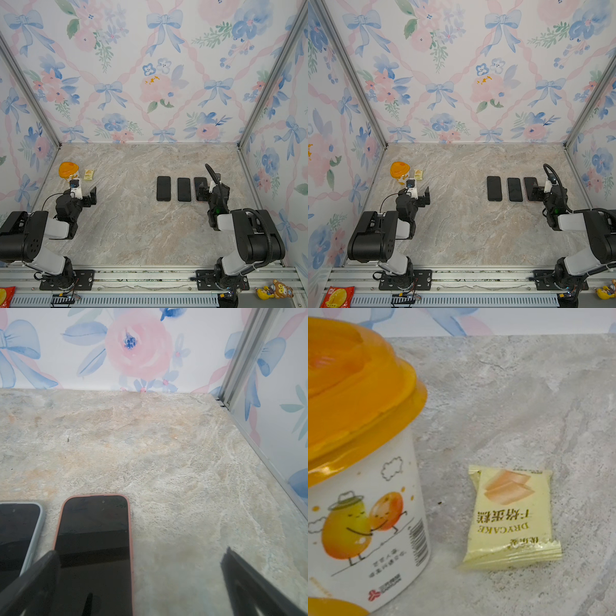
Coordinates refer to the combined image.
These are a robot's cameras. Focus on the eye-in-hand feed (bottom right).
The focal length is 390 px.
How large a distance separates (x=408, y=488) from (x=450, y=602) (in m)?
0.06

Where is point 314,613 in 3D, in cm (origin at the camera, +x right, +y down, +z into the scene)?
(-6.2, 6.4, 20.1)

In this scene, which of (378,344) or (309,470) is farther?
(378,344)

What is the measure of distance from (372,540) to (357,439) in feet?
0.16

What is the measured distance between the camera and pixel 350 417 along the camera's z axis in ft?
0.51

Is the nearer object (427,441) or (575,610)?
(575,610)

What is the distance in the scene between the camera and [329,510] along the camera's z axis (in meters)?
0.17

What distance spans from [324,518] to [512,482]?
110 mm

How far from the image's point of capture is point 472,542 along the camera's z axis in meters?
0.21

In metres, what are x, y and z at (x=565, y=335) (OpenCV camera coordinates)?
(0.111, -0.127, 0.413)

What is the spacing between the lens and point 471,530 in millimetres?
219

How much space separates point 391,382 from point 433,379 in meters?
0.22

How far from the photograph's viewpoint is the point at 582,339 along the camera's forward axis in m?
0.40

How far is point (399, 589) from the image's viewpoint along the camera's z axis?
0.22 meters

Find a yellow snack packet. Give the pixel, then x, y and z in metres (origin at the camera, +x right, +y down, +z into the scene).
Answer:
(511,517), at (0.028, 0.029, 0.219)

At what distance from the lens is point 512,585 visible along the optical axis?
0.687 feet

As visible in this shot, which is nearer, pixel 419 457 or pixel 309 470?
pixel 309 470

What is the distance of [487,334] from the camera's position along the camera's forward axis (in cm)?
46.7
